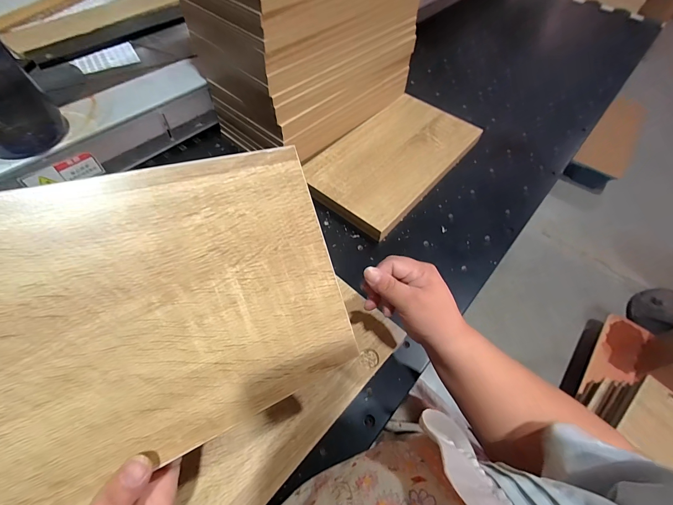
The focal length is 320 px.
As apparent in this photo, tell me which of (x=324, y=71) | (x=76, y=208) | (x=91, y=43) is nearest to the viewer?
(x=76, y=208)

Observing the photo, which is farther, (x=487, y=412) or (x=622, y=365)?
(x=622, y=365)

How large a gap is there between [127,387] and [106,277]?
0.243 ft

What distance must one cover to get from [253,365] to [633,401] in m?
0.971

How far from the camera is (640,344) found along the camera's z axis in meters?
1.235

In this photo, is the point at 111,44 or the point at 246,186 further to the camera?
the point at 111,44

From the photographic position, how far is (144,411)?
217 mm

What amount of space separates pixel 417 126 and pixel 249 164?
51.0 cm

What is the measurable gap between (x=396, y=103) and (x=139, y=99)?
1.643 ft

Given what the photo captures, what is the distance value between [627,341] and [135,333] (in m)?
1.646

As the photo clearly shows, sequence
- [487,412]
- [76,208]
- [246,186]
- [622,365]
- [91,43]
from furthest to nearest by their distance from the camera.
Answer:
[622,365] > [91,43] > [487,412] > [246,186] > [76,208]

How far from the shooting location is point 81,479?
19.9 centimetres

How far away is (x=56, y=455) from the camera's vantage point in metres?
0.195

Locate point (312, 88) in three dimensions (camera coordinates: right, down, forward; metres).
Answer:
(-0.039, -0.272, 0.538)

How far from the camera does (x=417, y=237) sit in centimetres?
54.7

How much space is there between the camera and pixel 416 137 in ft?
2.143

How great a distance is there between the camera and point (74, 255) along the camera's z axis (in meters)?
0.206

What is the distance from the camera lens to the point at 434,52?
913mm

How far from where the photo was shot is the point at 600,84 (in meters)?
0.818

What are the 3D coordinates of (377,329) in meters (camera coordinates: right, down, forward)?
(0.056, 0.104, 0.440)

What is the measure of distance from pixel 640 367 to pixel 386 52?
1.431m

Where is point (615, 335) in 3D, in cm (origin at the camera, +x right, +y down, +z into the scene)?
(108.4, 32.2, 126.0)

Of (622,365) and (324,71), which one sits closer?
(324,71)
